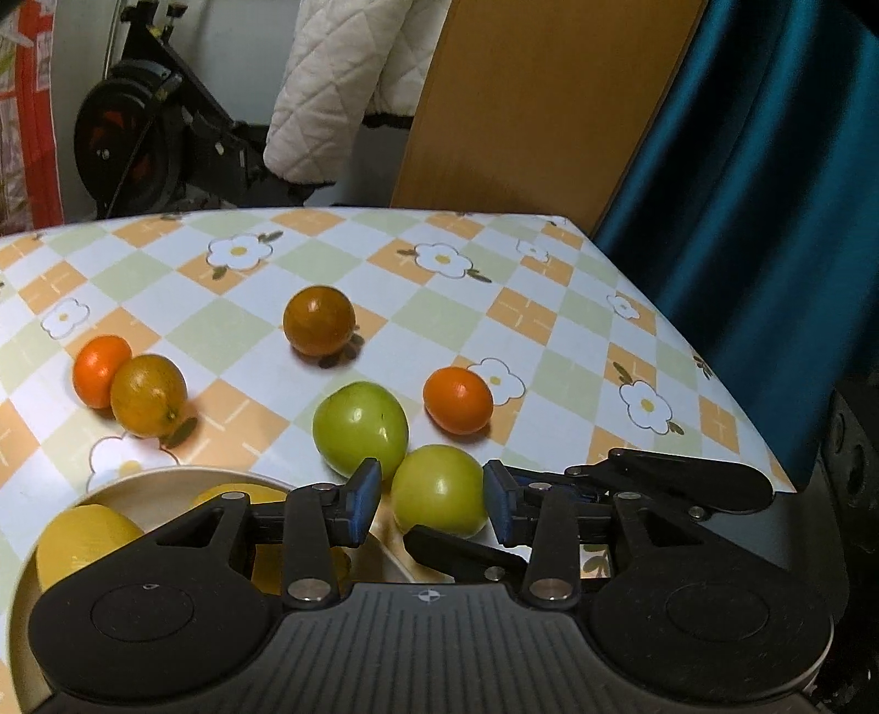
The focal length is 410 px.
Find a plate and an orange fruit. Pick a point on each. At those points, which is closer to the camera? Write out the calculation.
Plate: pixel (163, 484), depth ≈ 14.9 cm
Orange fruit: pixel (456, 400), depth ≈ 22.3 cm
Compare the depths: 14.9 < 22.3
Closer: plate
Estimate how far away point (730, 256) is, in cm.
41.1
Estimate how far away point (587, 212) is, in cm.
56.2
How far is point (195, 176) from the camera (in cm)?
89.3
